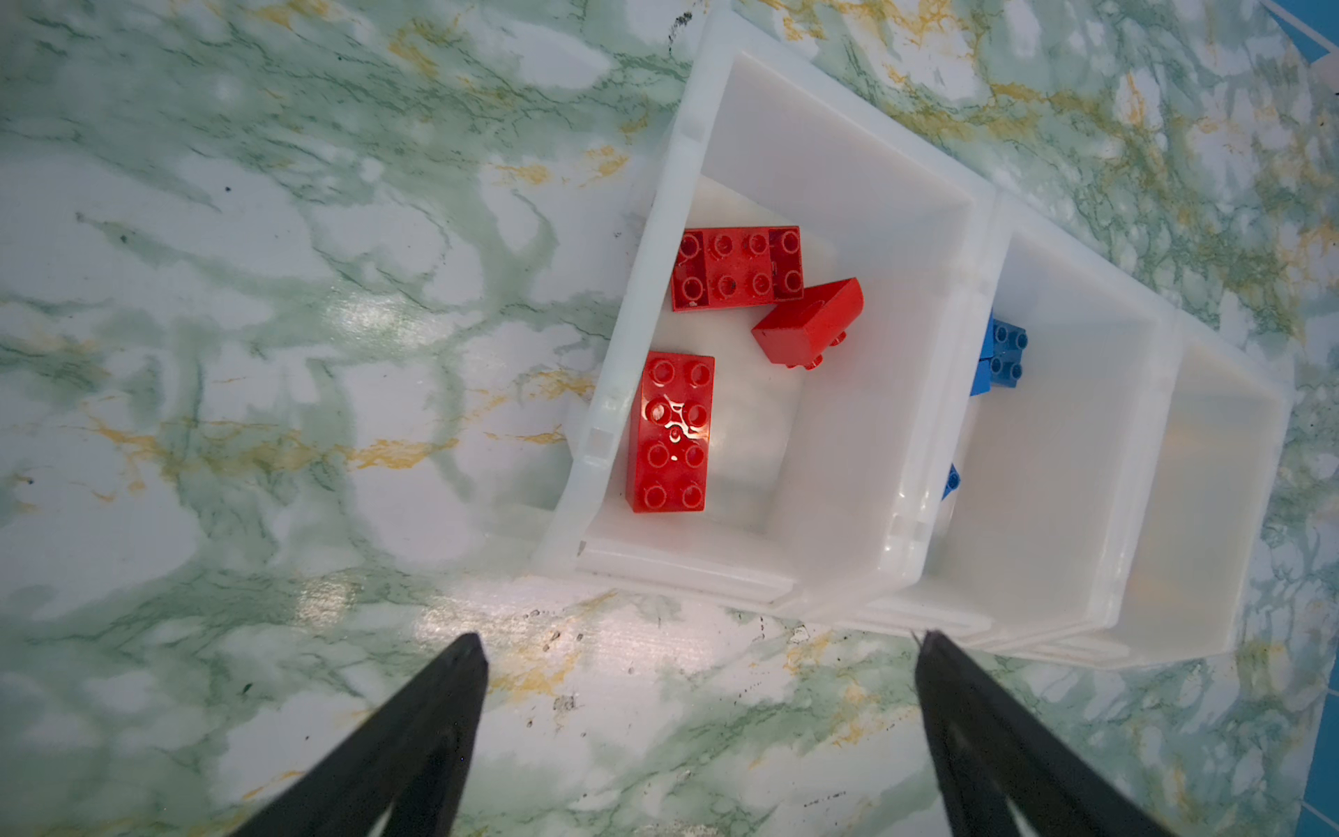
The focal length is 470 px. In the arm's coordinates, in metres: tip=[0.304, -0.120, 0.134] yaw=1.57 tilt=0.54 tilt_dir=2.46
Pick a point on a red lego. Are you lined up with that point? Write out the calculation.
Red lego: at (671, 405)
Going straight down, the gripper lands at: (612, 529)
Offset right in the picture ~ 0.030 m
Offset up in the picture ~ 0.040 m
Picture right, in the arm's axes = (cos(yaw), sin(yaw)) = (cos(1.57), sin(1.57)) = (0.001, 1.000)
Picture up, in the arm's axes = (-sin(yaw), cos(yaw)) = (-1.000, 0.001)
Move = offset right * picture right + offset up * picture up = 0.030 * (0.001, 1.000) + 0.040 * (-1.000, 0.001) = (-0.040, 0.030) m
Target = tip + move = (0.304, -0.120) + (-0.040, 0.030) = (0.264, -0.090) m
Length of the move = sqrt((-0.040)**2 + 0.030**2) = 0.050 m
Lined up (within 0.02 m)? 0.050 >= 0.02, so no
